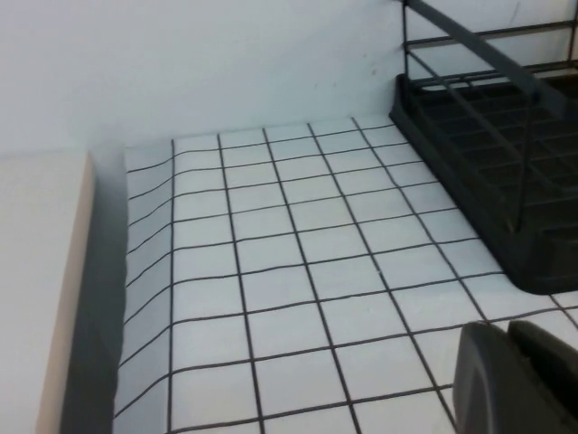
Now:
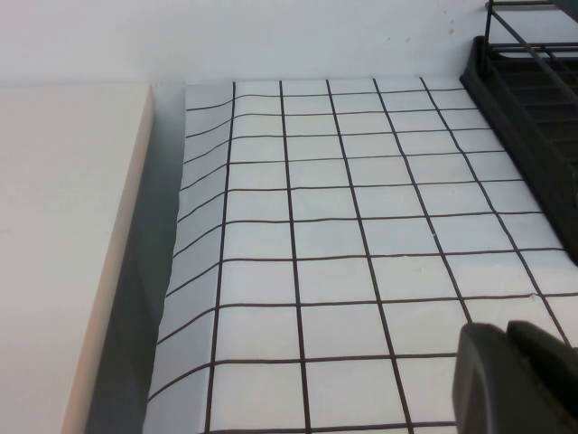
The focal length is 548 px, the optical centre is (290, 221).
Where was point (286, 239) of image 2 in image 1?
[235, 293]
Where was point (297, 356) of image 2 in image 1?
[255, 415]
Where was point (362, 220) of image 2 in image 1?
[309, 265]
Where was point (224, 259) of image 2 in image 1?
[174, 321]
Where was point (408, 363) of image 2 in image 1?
[365, 407]
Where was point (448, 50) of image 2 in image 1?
[375, 90]
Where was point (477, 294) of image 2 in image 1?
[425, 327]
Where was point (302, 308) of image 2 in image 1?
[257, 363]
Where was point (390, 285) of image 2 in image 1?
[341, 328]
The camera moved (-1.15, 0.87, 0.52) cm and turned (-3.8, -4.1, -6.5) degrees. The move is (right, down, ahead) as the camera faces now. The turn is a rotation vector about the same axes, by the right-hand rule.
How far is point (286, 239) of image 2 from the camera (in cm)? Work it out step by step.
In image 1: (235, 293)
Lens distortion: small
With the camera's turn undone = (235, 293) rotated by (3.8, 4.1, 6.5) degrees = (269, 252)
Shift in x = 269 - 286 = -17 px
Pixels from centre = 269 - 290 = -21 px
Depth = (focal length × move right - pixels from centre × move ahead) / shift = (548 × (-1.15) - (-21) × 0.52) / (-17) = (-630.2 - (-10.92)) / (-17) = -619.28 / (-17) = 36.4 cm
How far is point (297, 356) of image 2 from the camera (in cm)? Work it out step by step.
In image 1: (255, 415)
Lens distortion: small
With the camera's turn undone = (255, 415) rotated by (3.8, 4.1, 6.5) degrees = (275, 372)
Shift in x = 275 - 297 = -22 px
Pixels from centre = 275 - 290 = -15 px
Depth = (focal length × move right - pixels from centre × move ahead) / shift = (548 × (-1.15) - (-15) × 0.52) / (-22) = (-630.2 - (-7.8)) / (-22) = -622.4 / (-22) = 28.3 cm
